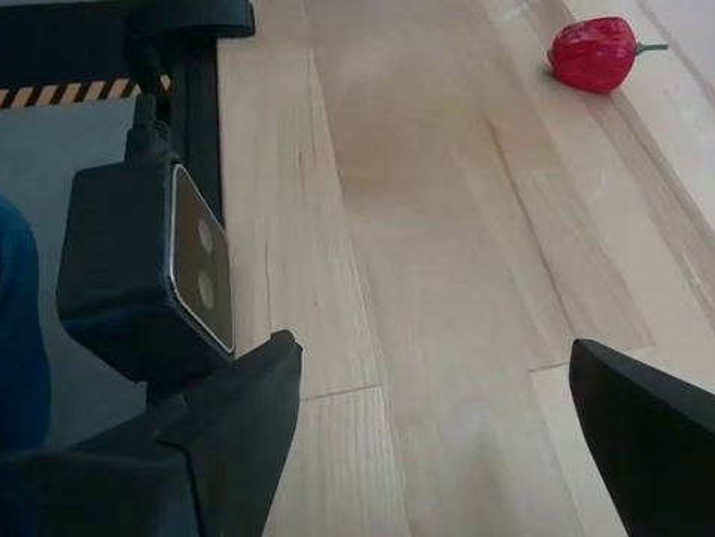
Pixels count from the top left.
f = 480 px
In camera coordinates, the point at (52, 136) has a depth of 1.33 m.
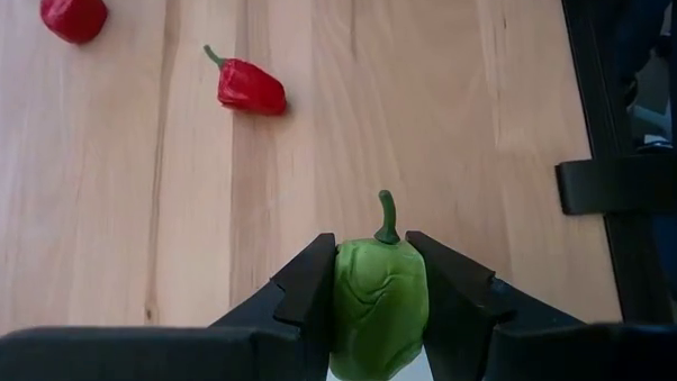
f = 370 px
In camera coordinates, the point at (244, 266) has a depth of 0.19 m.
